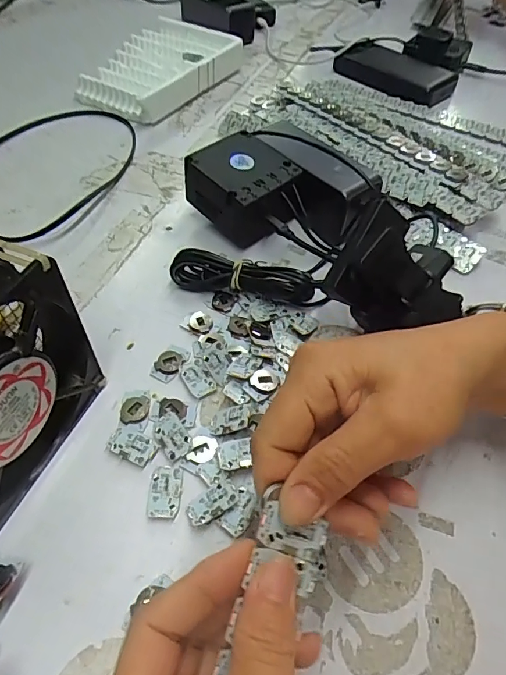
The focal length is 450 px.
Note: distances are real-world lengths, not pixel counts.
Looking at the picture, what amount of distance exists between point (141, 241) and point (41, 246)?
8.4 cm

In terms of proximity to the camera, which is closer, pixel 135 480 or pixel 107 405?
pixel 135 480

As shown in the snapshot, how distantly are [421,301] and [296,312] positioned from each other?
96 mm

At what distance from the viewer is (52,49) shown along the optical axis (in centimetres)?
77.6

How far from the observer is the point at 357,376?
7.60 inches

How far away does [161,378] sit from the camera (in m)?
0.315

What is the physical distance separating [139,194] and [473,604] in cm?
42.0

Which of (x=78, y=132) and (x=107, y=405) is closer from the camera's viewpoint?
(x=107, y=405)

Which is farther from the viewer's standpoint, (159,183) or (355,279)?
(159,183)

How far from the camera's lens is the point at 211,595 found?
16.7 cm

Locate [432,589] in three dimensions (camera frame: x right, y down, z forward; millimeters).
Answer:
(95, 134, 240)

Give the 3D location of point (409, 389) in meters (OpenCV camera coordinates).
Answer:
(0.065, 0.022, 0.187)

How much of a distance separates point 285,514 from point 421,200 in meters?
0.323

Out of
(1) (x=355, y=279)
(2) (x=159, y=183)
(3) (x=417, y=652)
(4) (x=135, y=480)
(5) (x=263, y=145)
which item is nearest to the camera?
(3) (x=417, y=652)

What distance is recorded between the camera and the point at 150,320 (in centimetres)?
35.0

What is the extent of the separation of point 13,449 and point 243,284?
19.2 cm

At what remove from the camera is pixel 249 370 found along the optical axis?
30.1 cm

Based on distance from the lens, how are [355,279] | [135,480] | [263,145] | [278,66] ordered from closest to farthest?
[135,480], [355,279], [263,145], [278,66]

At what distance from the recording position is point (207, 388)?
12.11 inches

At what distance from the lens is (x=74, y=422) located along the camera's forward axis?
293mm

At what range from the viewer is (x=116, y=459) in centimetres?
27.6

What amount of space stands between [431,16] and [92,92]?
0.565 metres

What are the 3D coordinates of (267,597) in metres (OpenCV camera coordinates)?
(0.005, 0.095, 0.164)
